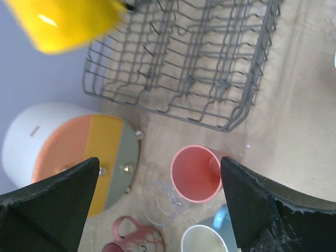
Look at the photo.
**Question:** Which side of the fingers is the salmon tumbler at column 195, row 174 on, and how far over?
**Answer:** The TCP must translate sideways to align with the salmon tumbler at column 195, row 174, by 5.5 centimeters to the right.

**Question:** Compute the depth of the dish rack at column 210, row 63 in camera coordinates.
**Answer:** The dish rack at column 210, row 63 lies at roughly 45.2 centimeters from the camera.

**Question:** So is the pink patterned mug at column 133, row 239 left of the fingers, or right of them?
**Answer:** For alignment with the pink patterned mug at column 133, row 239, the direction of travel is left.

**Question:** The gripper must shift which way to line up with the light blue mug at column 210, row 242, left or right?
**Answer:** Measured against the claw, the light blue mug at column 210, row 242 lies right.

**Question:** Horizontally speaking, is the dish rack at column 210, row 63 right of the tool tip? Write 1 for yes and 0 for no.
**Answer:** 1

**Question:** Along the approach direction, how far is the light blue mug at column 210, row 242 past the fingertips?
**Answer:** The approach depth from the fingertips to the light blue mug at column 210, row 242 is about 2.7 centimeters.

